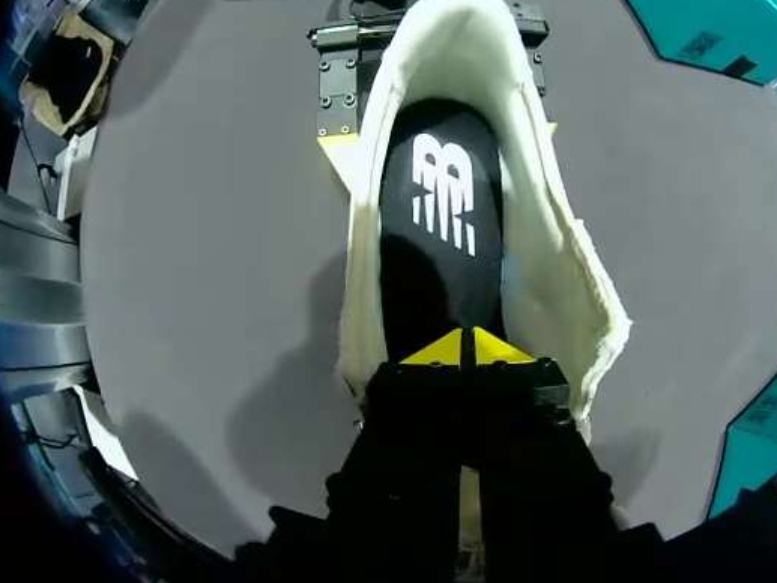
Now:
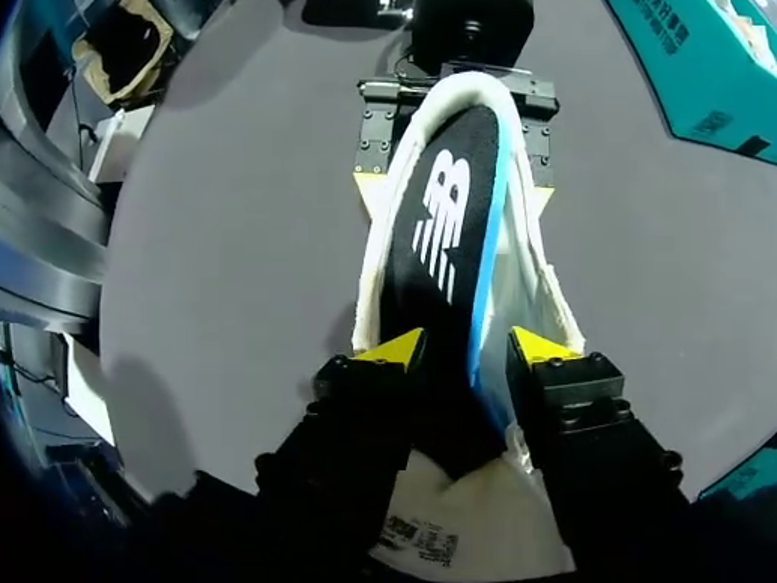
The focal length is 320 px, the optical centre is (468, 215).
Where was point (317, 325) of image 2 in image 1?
[312, 321]
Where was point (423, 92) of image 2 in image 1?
[388, 30]
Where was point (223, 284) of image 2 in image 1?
[201, 298]
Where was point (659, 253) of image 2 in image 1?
[664, 182]
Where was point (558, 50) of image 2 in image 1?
out of view
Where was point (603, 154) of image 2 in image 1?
[593, 80]
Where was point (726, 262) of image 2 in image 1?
[729, 186]
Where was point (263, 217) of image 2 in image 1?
[228, 211]
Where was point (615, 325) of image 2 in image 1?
[632, 264]
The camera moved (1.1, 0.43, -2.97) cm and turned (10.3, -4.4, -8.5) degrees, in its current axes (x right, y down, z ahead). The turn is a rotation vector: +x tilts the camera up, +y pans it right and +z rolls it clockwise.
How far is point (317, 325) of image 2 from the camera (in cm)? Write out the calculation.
Match in image 1: (312, 321)
Lens distortion: too large to triangulate
Depth ≈ 18.9 cm
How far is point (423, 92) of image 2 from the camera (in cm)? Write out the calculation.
Match in image 1: (388, 30)
Lens distortion: too large to triangulate
Depth ≈ 19.2 cm
